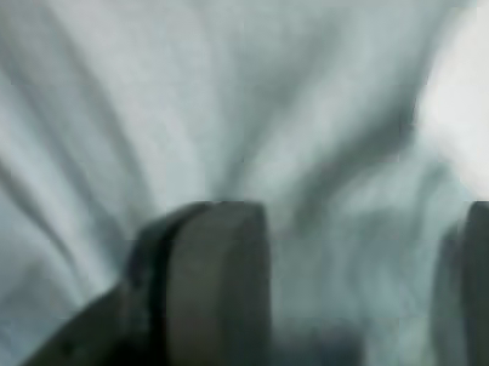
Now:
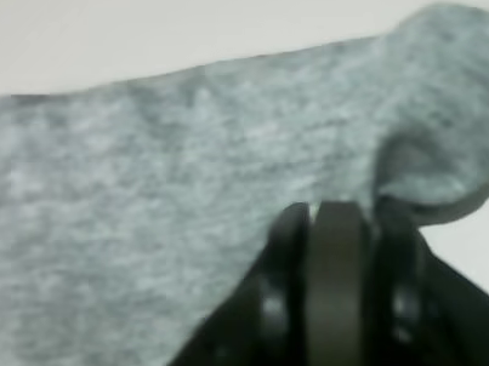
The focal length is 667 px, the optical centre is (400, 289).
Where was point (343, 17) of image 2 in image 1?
out of view
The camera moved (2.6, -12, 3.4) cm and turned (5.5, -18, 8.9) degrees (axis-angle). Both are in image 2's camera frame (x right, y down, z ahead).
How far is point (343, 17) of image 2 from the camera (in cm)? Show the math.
Same point in image 1: out of view, so can't triangulate
Depth ≈ 11.6 cm
